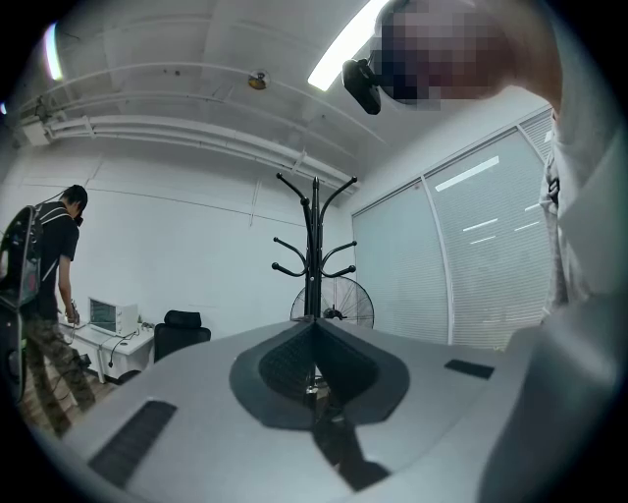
I'd like to know the distance between the spot at pixel column 407, row 290 and the spot at pixel column 281, row 274. Measure in m. Answer: around 1.36 m
The spot at pixel column 446, row 217 or the spot at pixel column 281, row 274: which one is farther away from the camera? Answer: the spot at pixel column 281, row 274
What's the distance to the spot at pixel column 213, row 305 from the camera position? Measure in m. Answer: around 1.27 m
farther from camera: the spot at pixel column 407, row 290 or the spot at pixel column 332, row 235? Answer: the spot at pixel column 332, row 235
Distance of the spot at pixel column 237, row 325 from the lens? Measure in m. Answer: around 1.32 m
Depth to the spot at pixel column 190, row 266, please. Measure in m. Answer: around 1.25 m
So how far is the spot at pixel column 190, row 266 from the spot at pixel column 237, row 325? Measure in m. Answer: around 0.77 m
Judging from the image, how far is the spot at pixel column 332, row 235 from the spot at pixel column 213, row 305? Measure in m. Answer: around 1.72 m
